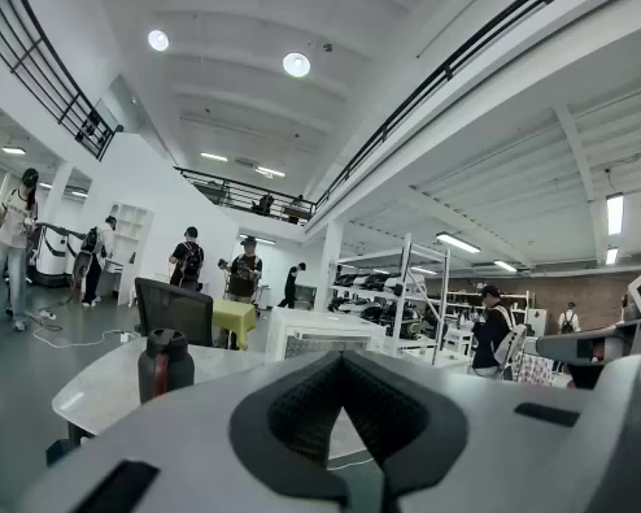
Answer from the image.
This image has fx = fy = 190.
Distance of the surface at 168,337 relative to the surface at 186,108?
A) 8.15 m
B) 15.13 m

A

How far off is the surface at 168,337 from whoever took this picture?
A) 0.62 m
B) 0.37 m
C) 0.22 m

B

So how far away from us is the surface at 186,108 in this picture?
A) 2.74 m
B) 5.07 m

B

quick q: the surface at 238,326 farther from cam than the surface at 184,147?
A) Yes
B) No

B

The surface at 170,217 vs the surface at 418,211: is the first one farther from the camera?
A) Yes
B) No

A

